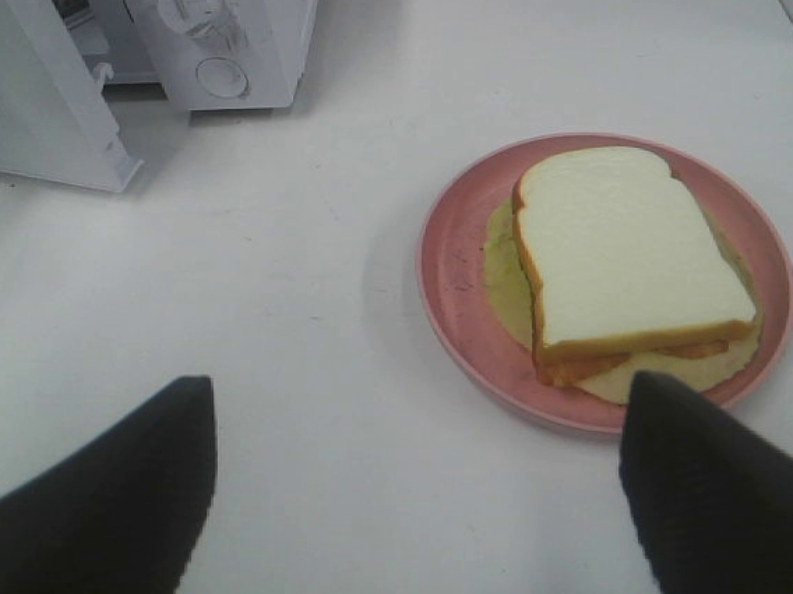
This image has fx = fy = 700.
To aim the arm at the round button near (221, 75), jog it 13 cm left and 1 cm up.
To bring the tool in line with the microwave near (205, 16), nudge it left.
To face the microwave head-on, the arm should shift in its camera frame up.
